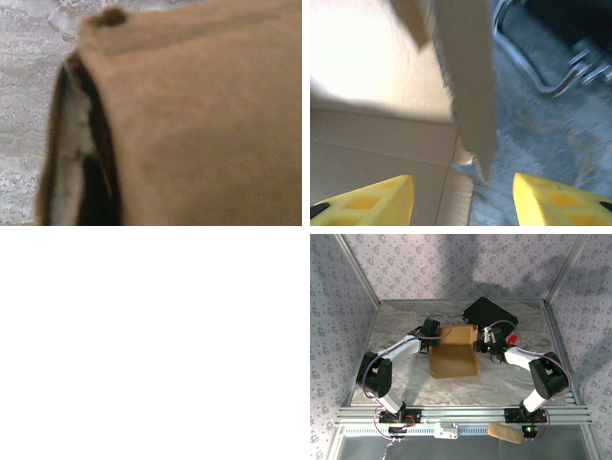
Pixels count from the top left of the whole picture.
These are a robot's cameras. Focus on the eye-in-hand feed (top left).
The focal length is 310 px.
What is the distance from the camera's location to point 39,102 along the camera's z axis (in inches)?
7.55

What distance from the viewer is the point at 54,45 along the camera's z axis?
0.20 meters

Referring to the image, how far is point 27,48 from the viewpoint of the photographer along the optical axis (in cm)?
19.8

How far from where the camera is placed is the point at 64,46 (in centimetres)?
19.8

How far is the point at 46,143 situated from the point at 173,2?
0.12m

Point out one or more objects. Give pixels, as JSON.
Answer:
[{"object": "cardboard wall", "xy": [237, 161]}]

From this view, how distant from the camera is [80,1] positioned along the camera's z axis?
202mm

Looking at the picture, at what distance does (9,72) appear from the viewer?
0.20 meters

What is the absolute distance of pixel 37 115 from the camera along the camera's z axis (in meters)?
0.19

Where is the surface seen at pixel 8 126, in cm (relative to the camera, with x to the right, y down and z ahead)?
(-9.3, 0.9, 19.0)

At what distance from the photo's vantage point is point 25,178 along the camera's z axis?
0.18m

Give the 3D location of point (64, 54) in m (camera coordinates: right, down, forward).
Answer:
(-0.057, -0.039, 0.197)
